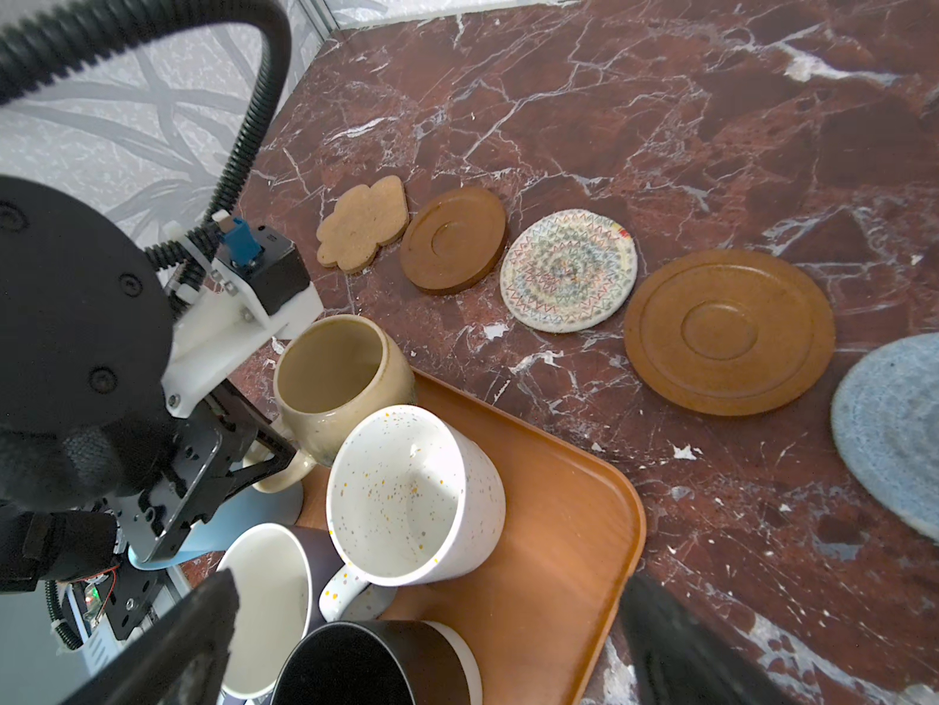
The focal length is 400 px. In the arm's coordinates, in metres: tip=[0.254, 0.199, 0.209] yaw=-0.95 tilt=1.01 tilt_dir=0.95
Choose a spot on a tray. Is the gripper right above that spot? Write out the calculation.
Tray: at (530, 609)
Spot straight below the gripper: (560, 580)
Error right in the image ≈ -0.020 m
Error up in the image ≈ -0.016 m
Image right, in the arm's axes = (cos(yaw), sin(yaw)) = (cos(-0.95), sin(-0.95)) = (0.582, -0.813)
Image up, in the arm's axes = (-sin(yaw), cos(yaw)) = (0.813, 0.582)
Move = error right × image right + error up × image up = -0.020 × (0.582, -0.813) + (-0.016) × (0.813, 0.582) = (-0.025, 0.007) m
Goal = tip + move = (0.254, 0.199) + (-0.025, 0.007) = (0.229, 0.206) m
Distance to move = √((-0.025)² + 0.007²) = 0.026 m
Lined up (within 0.02 m)? 0.026 ≥ 0.02, so no
